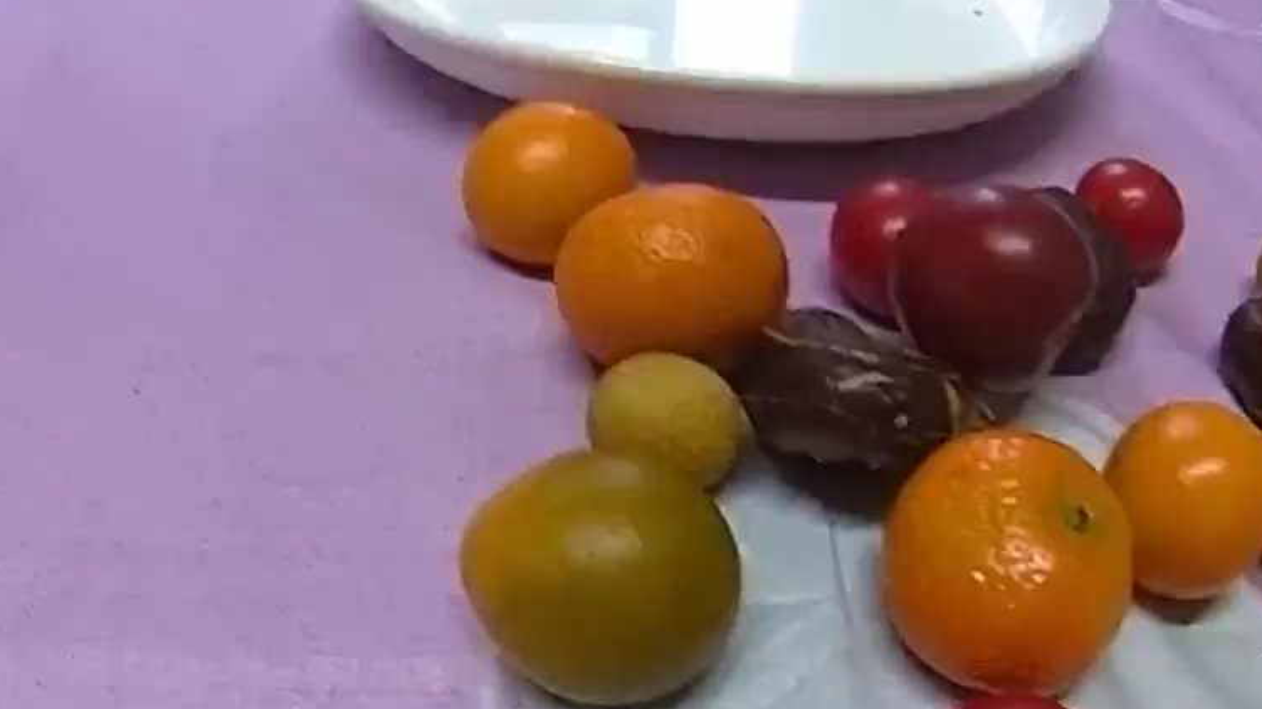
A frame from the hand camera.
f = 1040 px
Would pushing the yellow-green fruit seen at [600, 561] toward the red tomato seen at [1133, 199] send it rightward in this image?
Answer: Yes.
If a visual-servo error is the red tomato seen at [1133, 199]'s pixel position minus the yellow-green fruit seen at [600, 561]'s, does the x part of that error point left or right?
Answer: Right.
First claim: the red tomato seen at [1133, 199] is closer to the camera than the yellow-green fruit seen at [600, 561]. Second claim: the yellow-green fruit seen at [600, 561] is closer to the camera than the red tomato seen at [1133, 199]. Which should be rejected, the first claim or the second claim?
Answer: The first claim.
